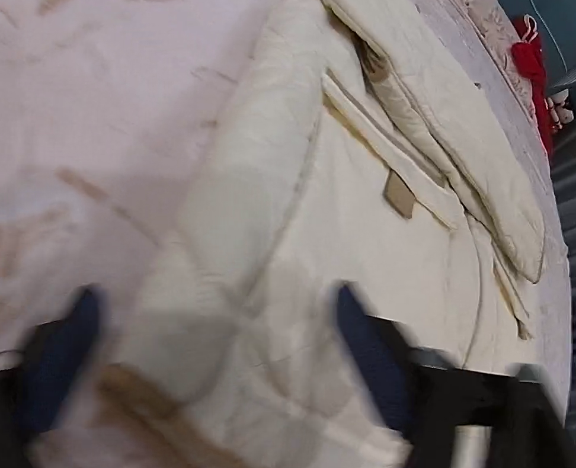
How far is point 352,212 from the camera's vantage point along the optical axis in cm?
17.9

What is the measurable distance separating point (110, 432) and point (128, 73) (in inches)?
5.69

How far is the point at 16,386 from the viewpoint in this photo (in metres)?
0.06

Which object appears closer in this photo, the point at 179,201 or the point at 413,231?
the point at 179,201

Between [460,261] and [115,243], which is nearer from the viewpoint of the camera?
[115,243]

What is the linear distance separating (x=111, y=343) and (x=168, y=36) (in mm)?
147

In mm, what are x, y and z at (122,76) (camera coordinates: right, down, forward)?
(-70, -68, 135)

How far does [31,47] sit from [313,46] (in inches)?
5.99

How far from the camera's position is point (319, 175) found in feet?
0.55

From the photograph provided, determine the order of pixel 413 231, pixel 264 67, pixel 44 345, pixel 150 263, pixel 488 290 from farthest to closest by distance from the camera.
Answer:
pixel 488 290
pixel 413 231
pixel 264 67
pixel 150 263
pixel 44 345

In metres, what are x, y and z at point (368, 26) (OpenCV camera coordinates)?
(0.067, -0.150, 0.236)

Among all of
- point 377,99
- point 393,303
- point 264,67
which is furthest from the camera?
point 377,99

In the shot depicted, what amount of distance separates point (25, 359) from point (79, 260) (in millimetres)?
51

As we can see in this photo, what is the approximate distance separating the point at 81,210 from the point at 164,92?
2.74 inches

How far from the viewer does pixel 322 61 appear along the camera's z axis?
0.20 metres

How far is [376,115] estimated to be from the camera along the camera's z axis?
23.6cm

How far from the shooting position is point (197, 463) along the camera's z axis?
4.44 inches

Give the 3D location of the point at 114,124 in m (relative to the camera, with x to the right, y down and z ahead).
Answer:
(-0.068, -0.043, 0.127)

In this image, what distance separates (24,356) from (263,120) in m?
0.12

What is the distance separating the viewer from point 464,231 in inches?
11.18

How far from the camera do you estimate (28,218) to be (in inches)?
3.81

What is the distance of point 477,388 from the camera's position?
6.9 cm

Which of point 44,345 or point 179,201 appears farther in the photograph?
point 179,201
